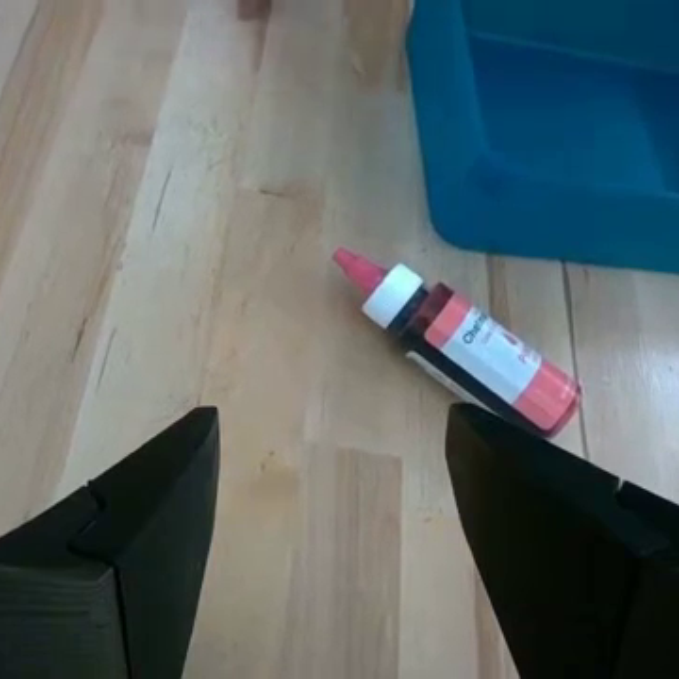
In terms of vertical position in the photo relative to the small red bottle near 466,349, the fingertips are further down.
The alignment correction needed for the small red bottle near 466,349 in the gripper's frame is 2.4 in to the right and 1.5 in down.
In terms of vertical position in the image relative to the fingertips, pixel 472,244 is further up.
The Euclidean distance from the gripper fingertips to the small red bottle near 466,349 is 6.1 in.
